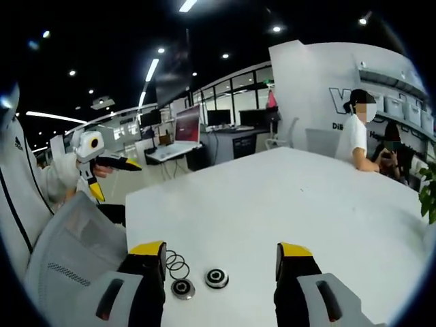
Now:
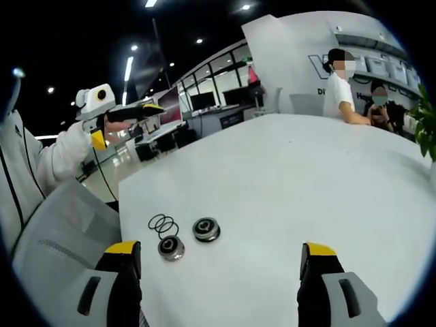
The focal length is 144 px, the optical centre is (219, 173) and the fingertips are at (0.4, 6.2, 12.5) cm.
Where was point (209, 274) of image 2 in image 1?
[216, 316]
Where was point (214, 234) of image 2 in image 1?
[223, 283]
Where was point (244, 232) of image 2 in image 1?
[249, 284]
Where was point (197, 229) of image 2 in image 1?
[208, 277]
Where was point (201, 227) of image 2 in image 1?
[213, 276]
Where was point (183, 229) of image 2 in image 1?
[194, 272]
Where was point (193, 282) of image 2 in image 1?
[202, 321]
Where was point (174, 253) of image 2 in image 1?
[187, 295]
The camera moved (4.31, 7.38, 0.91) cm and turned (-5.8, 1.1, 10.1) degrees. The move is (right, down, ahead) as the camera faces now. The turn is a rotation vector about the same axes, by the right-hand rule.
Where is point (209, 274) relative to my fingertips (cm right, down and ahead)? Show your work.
Same point in image 1: (216, 316)
Lens distortion: too large to triangulate
Depth by eye ≈ 15.8 cm
Right of the camera ≈ -1.4 cm
Down from the camera ≈ 13.3 cm
Offset = (right, down, depth) − fingertips = (-1.4, 13.3, 15.8) − (0.4, 6.2, 12.5) = (-1.8, 7.1, 3.3) cm
Would closing now pinch that exact spot? no
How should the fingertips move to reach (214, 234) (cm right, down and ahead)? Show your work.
Same point in image 1: (223, 283)
Lens distortion: too large to triangulate
Depth by eye ≈ 20.5 cm
Right of the camera ≈ -0.8 cm
Down from the camera ≈ 9.2 cm
Offset = (right, down, depth) − fingertips = (-0.8, 9.2, 20.5) − (0.4, 6.2, 12.5) = (-1.2, 3.0, 8.0) cm
Would closing now pinch that exact spot? no
